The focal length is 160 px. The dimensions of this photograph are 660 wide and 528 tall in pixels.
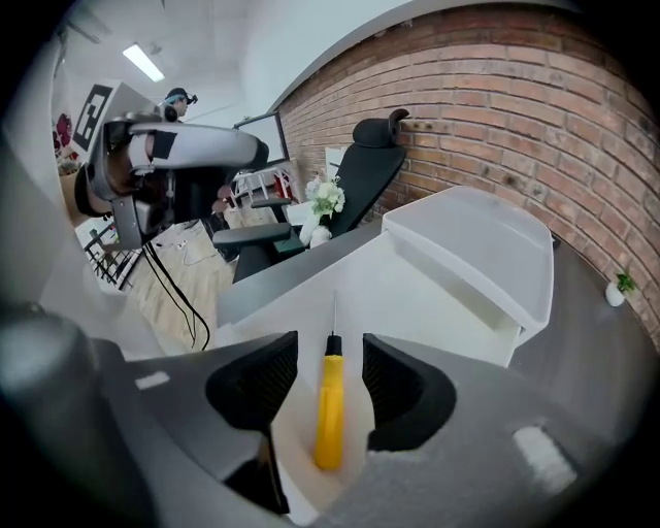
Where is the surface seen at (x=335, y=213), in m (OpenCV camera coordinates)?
(0.025, -0.207, 0.704)

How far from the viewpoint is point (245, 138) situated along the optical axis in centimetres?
8.3

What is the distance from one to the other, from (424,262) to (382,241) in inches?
2.15

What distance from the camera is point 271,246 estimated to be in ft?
1.557

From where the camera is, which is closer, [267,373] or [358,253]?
[267,373]

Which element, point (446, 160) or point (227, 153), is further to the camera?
point (446, 160)

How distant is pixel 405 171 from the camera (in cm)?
64.3

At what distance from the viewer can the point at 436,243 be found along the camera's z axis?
129 millimetres

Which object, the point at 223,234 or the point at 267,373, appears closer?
the point at 267,373

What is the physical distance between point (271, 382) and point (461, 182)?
729 mm

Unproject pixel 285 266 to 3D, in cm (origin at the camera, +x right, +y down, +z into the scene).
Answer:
(-7.7, 1.3, 26.1)

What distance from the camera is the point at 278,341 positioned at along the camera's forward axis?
0.077m

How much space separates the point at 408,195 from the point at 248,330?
2.698 feet

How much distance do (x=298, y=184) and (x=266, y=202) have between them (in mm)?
1185

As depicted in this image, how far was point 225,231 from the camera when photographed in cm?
41.2

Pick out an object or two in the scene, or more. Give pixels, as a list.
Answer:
- screwdriver (328, 407)

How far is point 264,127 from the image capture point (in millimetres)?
1019

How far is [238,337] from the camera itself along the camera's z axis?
0.117 meters
